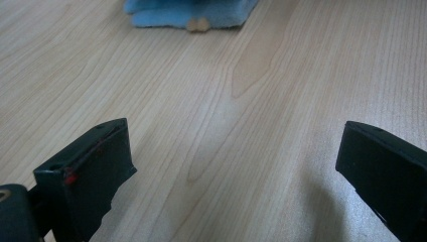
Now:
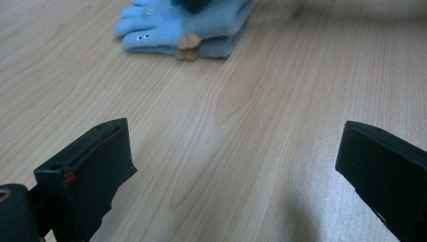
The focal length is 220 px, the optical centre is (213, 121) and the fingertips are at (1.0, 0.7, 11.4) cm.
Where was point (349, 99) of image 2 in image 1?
[380, 65]
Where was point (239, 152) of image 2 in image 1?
[258, 126]
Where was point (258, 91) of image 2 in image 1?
[276, 61]
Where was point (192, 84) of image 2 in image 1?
[206, 57]
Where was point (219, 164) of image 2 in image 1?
[236, 139]
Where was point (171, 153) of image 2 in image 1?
[186, 128]
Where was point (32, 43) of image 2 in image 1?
[41, 25]
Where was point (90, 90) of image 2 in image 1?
[100, 68]
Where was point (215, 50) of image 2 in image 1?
[228, 19]
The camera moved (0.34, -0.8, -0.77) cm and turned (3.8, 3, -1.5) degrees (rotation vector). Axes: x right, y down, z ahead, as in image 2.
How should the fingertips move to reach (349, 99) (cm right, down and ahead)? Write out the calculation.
Same point in image 1: (380, 65)
Lens distortion: small
With the camera's turn undone = (380, 65) rotated by (-3.8, -3, 1.5) degrees = (362, 86)
Parallax in x = 362 − 349 = 13 px
Pixels from centre = 362 − 213 = 149 px
Depth = (focal length × move right − pixels from centre × move ahead) / parallax = (220 × 0.34 − 149 × (-0.77)) / 13 = (74.8 − (-114.73)) / 13 = 189.53 / 13 = 14.6 cm
Right of the camera ≈ 9.2 cm
Down from the camera ≈ -1.5 cm
From the fingertips = (right, down, depth) − fingertips = (9.2, -1.5, 14.6) − (1.0, 0.7, 11.4) = (8.2, -2.2, 3.2) cm
If I closed now, would that point be between the fingertips? no
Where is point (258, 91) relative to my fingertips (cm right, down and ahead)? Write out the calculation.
Same point in image 1: (276, 61)
Lens distortion: small
With the camera's turn undone = (276, 61) rotated by (-3.8, -3, 1.5) degrees = (264, 79)
Parallax in y = 79 − 91 = -12 px
Pixels from centre = 79 − 121 = -42 px
Depth = (focal length × move down − pixels from centre × move ahead) / parallax = (220 × (-0.8) − (-42) × (-0.77)) / (-12) = (-176 − 32.34) / (-12) = -208.34 / (-12) = 17.4 cm
Right of the camera = (x − centre x) × depth / focal length = (258 − 213) × 17.4 / 220 = 3.6 cm
Down from the camera = (y − centre y) × depth / focal length = (91 − 121) × 17.4 / 220 = -2.4 cm
From the fingertips = (right, down, depth) − fingertips = (3.6, -2.4, 17.4) − (1.0, 0.7, 11.4) = (2.6, -3.1, 6.0) cm
If I closed now, would that point be between the fingertips? no
